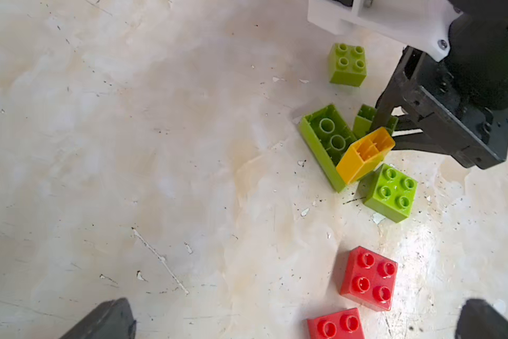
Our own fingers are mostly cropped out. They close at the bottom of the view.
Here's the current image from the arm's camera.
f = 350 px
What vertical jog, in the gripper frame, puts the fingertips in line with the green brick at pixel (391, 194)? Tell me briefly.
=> Go 9 cm down.
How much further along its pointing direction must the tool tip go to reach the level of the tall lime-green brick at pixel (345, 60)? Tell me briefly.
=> Close to 26 cm.
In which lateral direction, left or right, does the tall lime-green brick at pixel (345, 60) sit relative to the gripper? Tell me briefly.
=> For the tall lime-green brick at pixel (345, 60), it's right.
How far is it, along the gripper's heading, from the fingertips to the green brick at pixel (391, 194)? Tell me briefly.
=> The green brick at pixel (391, 194): 16 cm.
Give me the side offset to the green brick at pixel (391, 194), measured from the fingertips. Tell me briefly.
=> Estimate: 8 cm to the right.
